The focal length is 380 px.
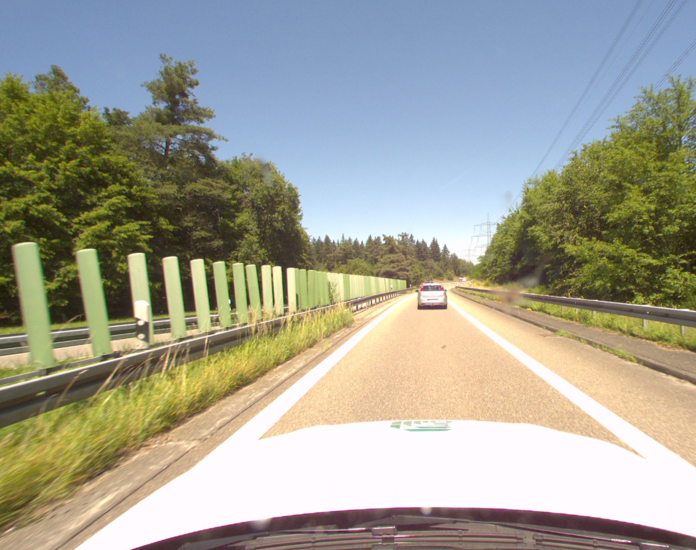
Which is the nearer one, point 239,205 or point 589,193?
point 589,193

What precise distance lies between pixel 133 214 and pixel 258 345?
92.7 feet

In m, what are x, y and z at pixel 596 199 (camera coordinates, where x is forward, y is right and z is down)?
(19.42, 14.14, -4.25)

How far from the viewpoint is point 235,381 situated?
222 inches

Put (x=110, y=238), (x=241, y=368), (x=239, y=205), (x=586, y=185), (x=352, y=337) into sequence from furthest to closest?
(x=239, y=205) → (x=110, y=238) → (x=586, y=185) → (x=352, y=337) → (x=241, y=368)

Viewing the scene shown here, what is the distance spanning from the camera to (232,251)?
34262mm

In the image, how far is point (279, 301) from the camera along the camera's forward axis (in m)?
10.1

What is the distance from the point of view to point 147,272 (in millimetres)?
5552

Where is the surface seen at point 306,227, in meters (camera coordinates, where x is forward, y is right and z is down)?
(41.40, -3.99, -4.91)

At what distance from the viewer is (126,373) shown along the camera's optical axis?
183 inches

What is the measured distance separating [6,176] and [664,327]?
1292 inches

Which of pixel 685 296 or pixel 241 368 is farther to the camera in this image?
pixel 685 296

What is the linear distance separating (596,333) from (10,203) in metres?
30.5

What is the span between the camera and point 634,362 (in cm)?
600

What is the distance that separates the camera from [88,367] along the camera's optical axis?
4290 millimetres

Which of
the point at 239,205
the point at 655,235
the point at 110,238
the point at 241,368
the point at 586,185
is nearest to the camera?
the point at 241,368

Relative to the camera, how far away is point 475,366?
636cm

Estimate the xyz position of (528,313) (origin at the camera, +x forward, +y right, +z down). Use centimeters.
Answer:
(1453, 747, 157)

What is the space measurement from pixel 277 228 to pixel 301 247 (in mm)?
4208

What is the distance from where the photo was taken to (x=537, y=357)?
685 centimetres

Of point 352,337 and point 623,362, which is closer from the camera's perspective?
point 623,362

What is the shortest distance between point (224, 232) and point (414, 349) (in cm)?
3294

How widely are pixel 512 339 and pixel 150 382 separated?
790 cm
